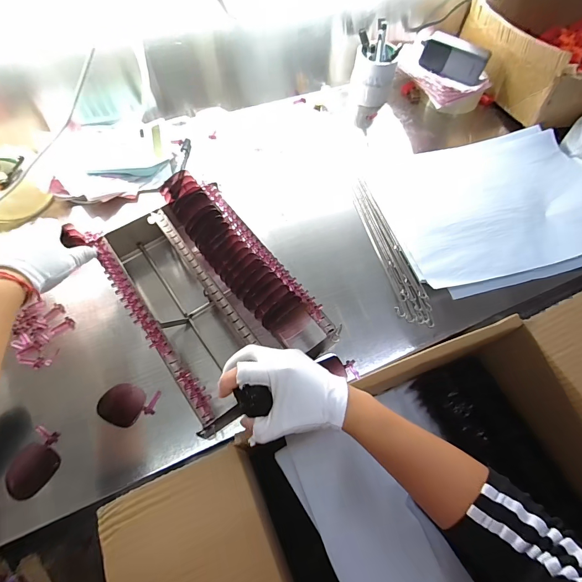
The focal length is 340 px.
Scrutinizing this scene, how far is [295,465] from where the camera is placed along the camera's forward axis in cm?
45.4

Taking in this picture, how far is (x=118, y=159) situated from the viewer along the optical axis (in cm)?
60.2

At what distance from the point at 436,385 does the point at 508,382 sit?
102 mm

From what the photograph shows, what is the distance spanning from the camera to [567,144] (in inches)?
26.62

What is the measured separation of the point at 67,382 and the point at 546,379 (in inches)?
27.19

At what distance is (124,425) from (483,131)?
92.1 centimetres

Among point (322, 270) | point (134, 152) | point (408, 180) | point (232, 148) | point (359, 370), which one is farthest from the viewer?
point (408, 180)

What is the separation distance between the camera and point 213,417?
1.220 ft

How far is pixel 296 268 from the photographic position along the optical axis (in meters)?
0.525

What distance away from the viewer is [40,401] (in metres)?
0.498

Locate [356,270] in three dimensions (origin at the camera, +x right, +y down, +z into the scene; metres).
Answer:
(0.100, -0.031, 0.532)

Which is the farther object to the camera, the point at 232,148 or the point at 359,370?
the point at 232,148

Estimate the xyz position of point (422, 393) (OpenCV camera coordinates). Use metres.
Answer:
(0.215, 0.168, 0.564)

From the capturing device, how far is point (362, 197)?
2.013ft

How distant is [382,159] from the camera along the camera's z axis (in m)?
0.810

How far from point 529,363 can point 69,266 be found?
60.3 cm

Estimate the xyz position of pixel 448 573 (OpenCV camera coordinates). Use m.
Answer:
(0.187, 0.335, 0.408)

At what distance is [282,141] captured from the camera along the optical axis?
0.712 metres

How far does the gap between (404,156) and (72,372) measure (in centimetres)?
80.1

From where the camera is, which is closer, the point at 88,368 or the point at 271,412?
the point at 271,412

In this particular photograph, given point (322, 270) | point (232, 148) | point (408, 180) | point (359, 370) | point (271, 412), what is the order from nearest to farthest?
point (271, 412), point (359, 370), point (322, 270), point (232, 148), point (408, 180)

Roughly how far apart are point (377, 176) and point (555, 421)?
1.890ft

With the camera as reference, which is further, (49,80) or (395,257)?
(49,80)
